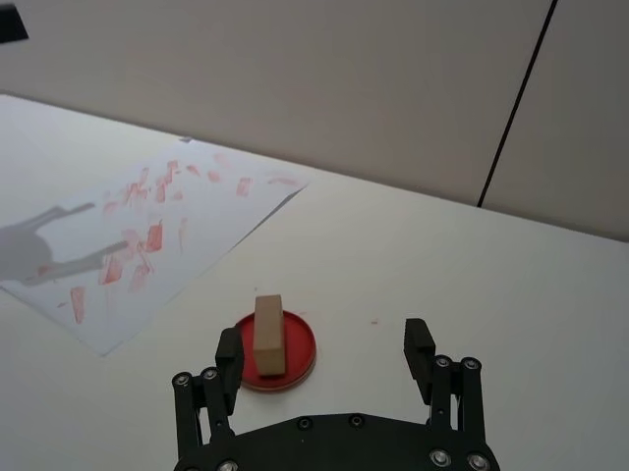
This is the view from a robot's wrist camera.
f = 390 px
### Which is nearest the camera out of the spot at (489, 175) and the spot at (492, 69)? Reply in plain English.
The spot at (489, 175) and the spot at (492, 69) differ in depth, and the closer of them is the spot at (492, 69).

### From the spot at (404, 432), how far is the spot at (478, 392)? No need to be exact. Reply in plain English.
The vector from the spot at (404, 432) to the spot at (478, 392) has a length of 5cm.

### how much deeper in the frame is the spot at (547, 18) than the spot at (478, 392)
No need to be exact. Reply in plain English.
Taking the spot at (478, 392) as the reference, the spot at (547, 18) is farther away by 19cm.

